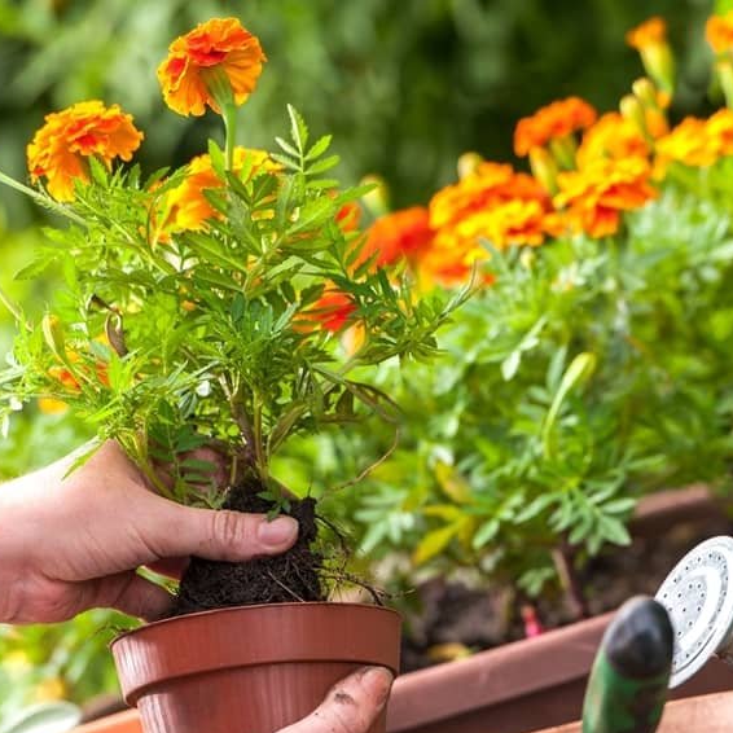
Estimate how far the brown plastic flower pot at column 262, row 696 lies from the marigold plant at column 205, row 293 in the physical scene. (Unit: inches)
7.1
Tell me the distance from the viewpoint to the marigold plant at column 205, row 293. (Unit: inches)
46.1
Please verify whether the lens is less than 80 inches from the brown plastic flower pot at column 262, row 696. Write 1 for yes and 0 for no.
1
